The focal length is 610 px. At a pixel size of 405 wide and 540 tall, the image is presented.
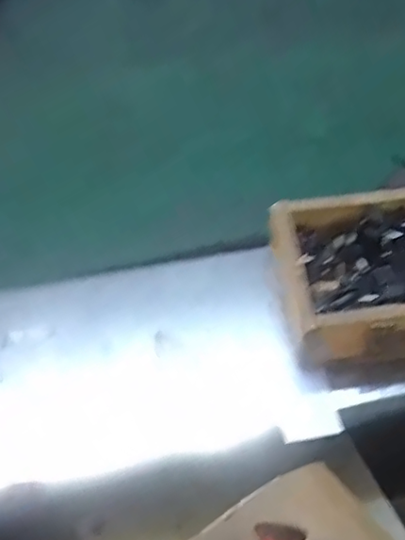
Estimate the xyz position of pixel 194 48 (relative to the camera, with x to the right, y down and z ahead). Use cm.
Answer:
(-0.4, -26.2, 83.3)

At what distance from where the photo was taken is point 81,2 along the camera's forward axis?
95.0 cm

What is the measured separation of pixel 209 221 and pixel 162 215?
0.06 m

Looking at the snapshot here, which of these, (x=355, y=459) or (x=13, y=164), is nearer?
(x=355, y=459)

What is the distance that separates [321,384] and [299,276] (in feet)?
0.31

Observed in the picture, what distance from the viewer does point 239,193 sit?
2.635 ft

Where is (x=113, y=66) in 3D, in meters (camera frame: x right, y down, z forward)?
(-0.104, -0.241, 0.850)

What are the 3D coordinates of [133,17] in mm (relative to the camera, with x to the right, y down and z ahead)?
(-83, -317, 904)

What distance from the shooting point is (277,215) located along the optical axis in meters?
0.57

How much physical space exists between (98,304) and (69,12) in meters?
0.53

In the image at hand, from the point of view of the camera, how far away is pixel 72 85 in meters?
0.84

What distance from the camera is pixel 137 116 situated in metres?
0.82

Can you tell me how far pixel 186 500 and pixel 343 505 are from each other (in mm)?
177

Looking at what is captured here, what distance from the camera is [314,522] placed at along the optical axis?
1.303ft

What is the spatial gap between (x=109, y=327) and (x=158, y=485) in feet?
0.50

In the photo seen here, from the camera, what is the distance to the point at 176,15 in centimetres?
89.0

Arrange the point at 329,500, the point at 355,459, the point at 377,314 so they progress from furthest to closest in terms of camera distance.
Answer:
the point at 355,459 → the point at 377,314 → the point at 329,500

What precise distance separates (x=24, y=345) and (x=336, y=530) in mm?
321

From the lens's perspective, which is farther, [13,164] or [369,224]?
[13,164]

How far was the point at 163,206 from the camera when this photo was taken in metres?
0.81

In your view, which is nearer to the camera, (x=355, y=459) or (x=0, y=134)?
(x=355, y=459)

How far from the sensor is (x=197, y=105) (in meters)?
0.80

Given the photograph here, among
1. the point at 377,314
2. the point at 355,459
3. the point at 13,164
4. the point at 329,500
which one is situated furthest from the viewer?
the point at 13,164
